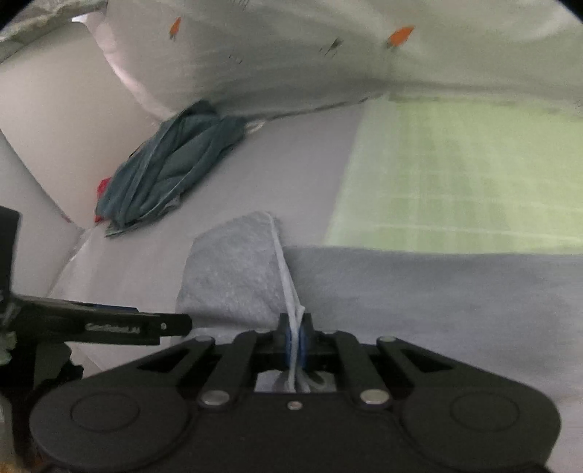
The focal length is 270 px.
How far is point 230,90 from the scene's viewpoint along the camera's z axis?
0.56 metres

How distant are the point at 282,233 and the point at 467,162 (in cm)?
23.9

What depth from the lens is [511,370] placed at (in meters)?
0.12

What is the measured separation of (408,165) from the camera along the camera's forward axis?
0.978 ft

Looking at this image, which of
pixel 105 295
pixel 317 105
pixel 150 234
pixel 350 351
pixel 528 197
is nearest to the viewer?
pixel 350 351

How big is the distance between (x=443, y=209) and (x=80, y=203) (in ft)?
2.43

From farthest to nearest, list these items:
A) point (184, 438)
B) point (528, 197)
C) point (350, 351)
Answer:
point (528, 197), point (350, 351), point (184, 438)

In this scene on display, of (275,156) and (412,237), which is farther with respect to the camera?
(275,156)

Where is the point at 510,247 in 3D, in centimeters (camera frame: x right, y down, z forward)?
(19.2, -0.1, 19.2)

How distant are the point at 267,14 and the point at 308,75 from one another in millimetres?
158

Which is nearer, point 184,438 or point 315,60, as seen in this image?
point 184,438

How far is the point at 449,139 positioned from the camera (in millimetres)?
312

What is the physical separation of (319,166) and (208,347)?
30.5 centimetres

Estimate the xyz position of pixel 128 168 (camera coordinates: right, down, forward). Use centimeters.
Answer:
(-31.9, -15.1, 43.0)

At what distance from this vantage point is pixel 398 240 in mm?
237

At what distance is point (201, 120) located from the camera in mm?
457

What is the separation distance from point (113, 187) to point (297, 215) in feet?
1.31

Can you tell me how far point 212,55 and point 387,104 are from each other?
401mm

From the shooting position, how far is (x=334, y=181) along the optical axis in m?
0.32

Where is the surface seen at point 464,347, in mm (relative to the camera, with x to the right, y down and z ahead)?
(102, 60, 137)

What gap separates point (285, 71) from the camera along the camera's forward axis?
48.2cm

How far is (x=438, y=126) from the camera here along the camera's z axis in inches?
13.39

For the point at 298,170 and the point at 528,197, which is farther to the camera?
the point at 298,170
